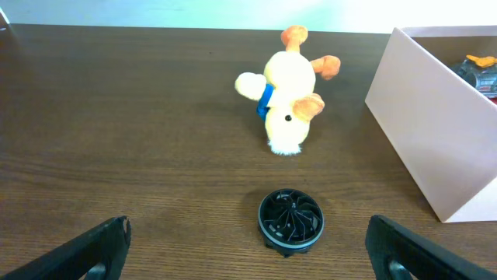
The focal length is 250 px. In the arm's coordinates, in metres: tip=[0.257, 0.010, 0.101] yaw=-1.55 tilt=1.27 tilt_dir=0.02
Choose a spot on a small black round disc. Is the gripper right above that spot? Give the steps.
Small black round disc: at (290, 222)
Spot straight below the gripper: below the image
Gap right in the image: about 0.033 m
Gap up in the image: about 0.053 m
Image right, in the arm's axes = (cos(yaw), sin(yaw)) = (cos(-1.55), sin(-1.55)) = (0.021, -1.000)
Image up, in the arm's axes = (-sin(yaw), cos(yaw)) = (1.000, 0.021)
Move = gap right * image right + gap up * image up = 0.033 * (0.021, -1.000) + 0.053 * (1.000, 0.021) = (0.054, -0.032) m
Target = tip + move = (0.257, 0.010) + (0.054, -0.032) = (0.311, -0.022) m
Length of the move = sqrt(0.054^2 + (-0.032)^2) = 0.063 m
Lined up (within 0.02 m)? 0.063 >= 0.02, so no
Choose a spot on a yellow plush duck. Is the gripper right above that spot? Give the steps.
Yellow plush duck: at (287, 92)
Spot straight below the gripper: below the image
Gap right in the image: about 0.042 m
Gap up in the image: about 0.185 m
Image right, in the arm's axes = (cos(yaw), sin(yaw)) = (cos(-1.55), sin(-1.55)) = (0.021, -1.000)
Image up, in the arm's axes = (-sin(yaw), cos(yaw)) = (1.000, 0.021)
Move = gap right * image right + gap up * image up = 0.042 * (0.021, -1.000) + 0.185 * (1.000, 0.021) = (0.186, -0.038) m
Target = tip + move = (0.257, 0.010) + (0.186, -0.038) = (0.443, -0.028) m
Length of the move = sqrt(0.186^2 + (-0.038)^2) = 0.190 m
Lined up (within 0.02 m)? 0.190 >= 0.02, so no
